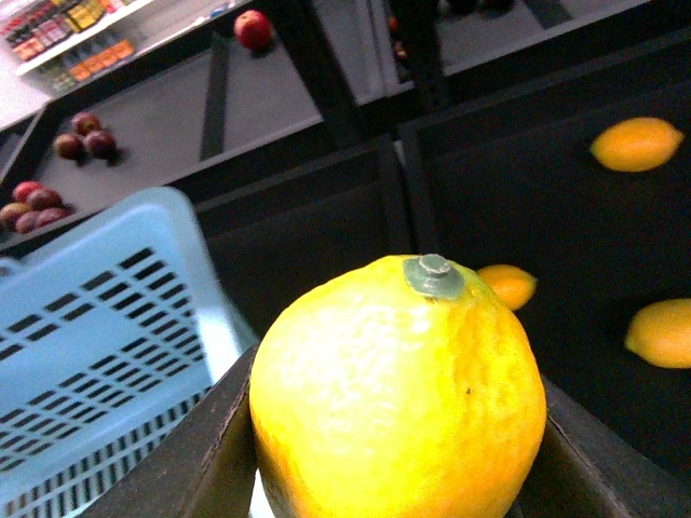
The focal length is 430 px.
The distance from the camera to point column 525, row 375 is 71 mm.
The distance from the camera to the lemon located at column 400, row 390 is 62 mm.
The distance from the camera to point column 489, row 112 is 648 mm.
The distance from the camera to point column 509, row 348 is 71 mm.
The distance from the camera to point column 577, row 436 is 69 mm.
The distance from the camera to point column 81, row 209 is 1087 mm.
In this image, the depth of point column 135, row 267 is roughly 304 mm.
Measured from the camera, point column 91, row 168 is 1198 mm away.
